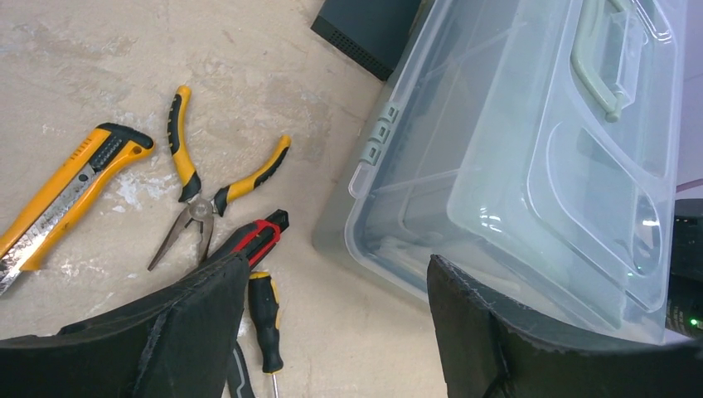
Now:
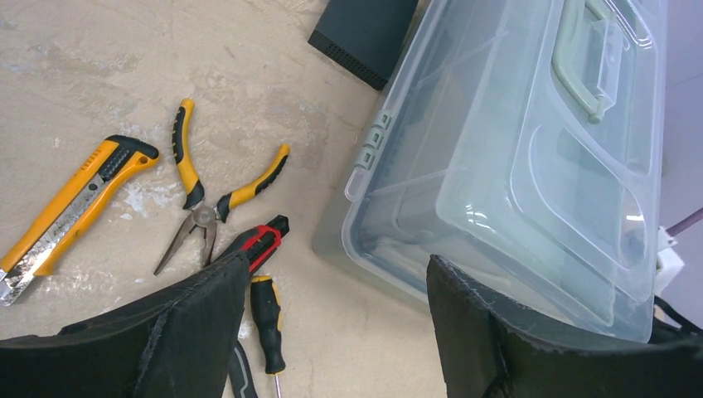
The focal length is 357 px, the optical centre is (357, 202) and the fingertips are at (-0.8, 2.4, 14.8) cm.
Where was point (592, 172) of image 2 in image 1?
[608, 173]
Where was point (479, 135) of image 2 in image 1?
[494, 133]
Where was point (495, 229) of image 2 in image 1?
[510, 233]
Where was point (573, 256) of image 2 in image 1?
[587, 262]
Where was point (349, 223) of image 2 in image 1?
[353, 221]
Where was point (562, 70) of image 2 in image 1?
[581, 64]
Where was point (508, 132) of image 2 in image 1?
[525, 131]
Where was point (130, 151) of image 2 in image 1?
[123, 140]
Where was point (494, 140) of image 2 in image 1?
[510, 138]
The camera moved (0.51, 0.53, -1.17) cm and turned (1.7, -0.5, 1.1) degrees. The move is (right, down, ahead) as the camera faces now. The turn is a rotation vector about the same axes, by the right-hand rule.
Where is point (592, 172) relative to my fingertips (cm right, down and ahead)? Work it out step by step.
In image 1: (608, 173)
Lens distortion: small
Without the rotation = (608, 173) rotated by (-1.7, 0.5, -1.1) degrees = (612, 179)
Shift in x = 612 - 592 = 20 px
Pixels from centre = 612 - 357 = 255 px
Depth = (focal length * move right - pixels from centre * move ahead) / shift = (357 * 0.51 - 255 * (-1.17)) / 20 = (182.07 - (-298.35)) / 20 = 480.42 / 20 = 24.0 cm
Right of the camera ≈ 16.0 cm
Down from the camera ≈ -2.0 cm
From the fingertips = (right, down, depth) - fingertips = (16.0, -2.0, 24.0) - (-0.8, 2.4, 14.8) = (16.8, -4.4, 9.2) cm
Between the fingers? no
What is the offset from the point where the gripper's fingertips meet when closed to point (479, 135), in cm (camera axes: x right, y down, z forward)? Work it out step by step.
In image 1: (494, 133)
Lens distortion: small
Without the rotation = (494, 133) rotated by (-1.7, 0.5, -1.1) degrees = (496, 141)
Shift in x = 496 - 479 = 17 px
Pixels from centre = 496 - 357 = 139 px
Depth = (focal length * move right - pixels from centre * move ahead) / shift = (357 * 0.51 - 139 * (-1.17)) / 17 = (182.07 - (-162.63)) / 17 = 344.7 / 17 = 20.3 cm
Right of the camera = (x - centre x) * depth / focal length = (479 - 357) * 20.3 / 357 = 6.9 cm
Down from the camera = (y - centre y) * depth / focal length = (135 - 202) * 20.3 / 357 = -3.8 cm
From the fingertips = (right, down, depth) - fingertips = (6.9, -3.8, 20.3) - (-0.8, 2.4, 14.8) = (7.7, -6.2, 5.5) cm
Between the fingers? no
